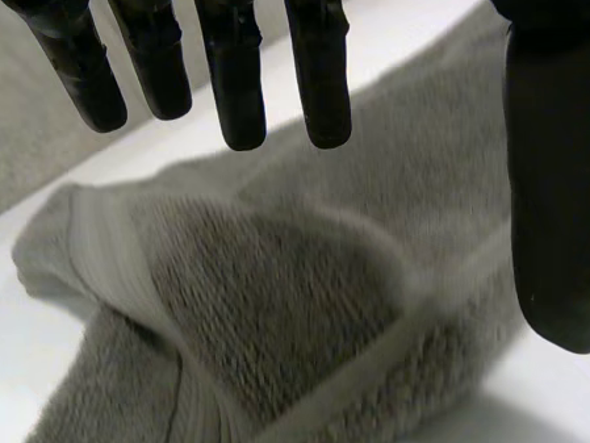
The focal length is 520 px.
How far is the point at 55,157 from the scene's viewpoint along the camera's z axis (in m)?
0.691

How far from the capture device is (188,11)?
74.7cm

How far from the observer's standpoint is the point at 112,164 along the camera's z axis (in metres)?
0.641

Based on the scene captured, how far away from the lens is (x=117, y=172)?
60.7cm

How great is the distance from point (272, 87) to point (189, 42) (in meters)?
0.189

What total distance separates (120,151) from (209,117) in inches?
5.13

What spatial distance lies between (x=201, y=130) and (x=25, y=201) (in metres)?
0.253

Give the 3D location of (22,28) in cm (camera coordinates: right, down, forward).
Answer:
(-32.4, -23.0, 64.9)

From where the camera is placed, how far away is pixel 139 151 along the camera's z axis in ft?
2.085

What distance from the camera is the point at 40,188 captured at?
2.250 feet

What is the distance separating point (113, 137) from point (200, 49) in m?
0.178

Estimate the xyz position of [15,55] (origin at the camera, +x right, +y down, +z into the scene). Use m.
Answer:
(-0.335, -0.198, 0.650)

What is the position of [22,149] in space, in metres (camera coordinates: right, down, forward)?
(-0.340, -0.090, 0.670)

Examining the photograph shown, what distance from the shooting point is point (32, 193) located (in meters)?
0.681

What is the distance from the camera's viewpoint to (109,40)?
0.703 m

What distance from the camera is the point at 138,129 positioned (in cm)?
72.5
